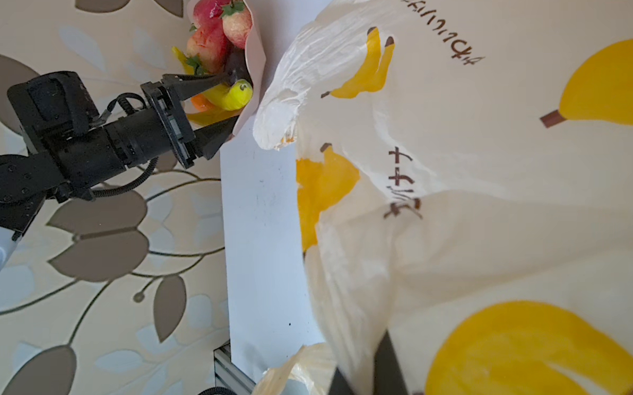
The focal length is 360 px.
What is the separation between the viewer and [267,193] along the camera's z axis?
0.595 m

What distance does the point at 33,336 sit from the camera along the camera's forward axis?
2.228ft

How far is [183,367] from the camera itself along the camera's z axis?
2.695 ft

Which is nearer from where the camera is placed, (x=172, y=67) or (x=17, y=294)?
(x=17, y=294)

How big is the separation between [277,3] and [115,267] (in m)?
0.542

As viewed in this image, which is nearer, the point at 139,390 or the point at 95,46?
the point at 95,46

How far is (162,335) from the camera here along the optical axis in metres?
0.795

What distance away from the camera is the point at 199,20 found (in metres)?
0.576

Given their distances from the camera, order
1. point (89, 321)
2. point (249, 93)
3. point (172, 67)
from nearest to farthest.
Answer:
point (249, 93), point (89, 321), point (172, 67)

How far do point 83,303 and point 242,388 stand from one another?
0.316 m

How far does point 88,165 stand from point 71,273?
1.074 ft

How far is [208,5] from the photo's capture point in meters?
0.567

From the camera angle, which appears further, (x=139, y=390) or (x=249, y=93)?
(x=139, y=390)

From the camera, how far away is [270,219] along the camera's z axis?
59.3 cm

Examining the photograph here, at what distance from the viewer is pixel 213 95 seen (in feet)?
1.777

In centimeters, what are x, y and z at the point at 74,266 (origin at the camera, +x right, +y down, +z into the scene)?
(-41.4, 10.5, 70.4)

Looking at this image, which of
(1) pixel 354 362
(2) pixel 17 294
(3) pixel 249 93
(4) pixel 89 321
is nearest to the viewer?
(1) pixel 354 362

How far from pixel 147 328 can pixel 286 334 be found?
1.126 feet

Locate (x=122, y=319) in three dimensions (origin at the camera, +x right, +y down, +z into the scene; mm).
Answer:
(-352, 204, 753)

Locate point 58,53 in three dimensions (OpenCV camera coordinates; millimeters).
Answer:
(-454, -245, 673)

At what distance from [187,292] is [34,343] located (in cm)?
23.6

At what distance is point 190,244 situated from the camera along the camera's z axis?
81.7 cm

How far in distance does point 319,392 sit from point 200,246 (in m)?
0.653
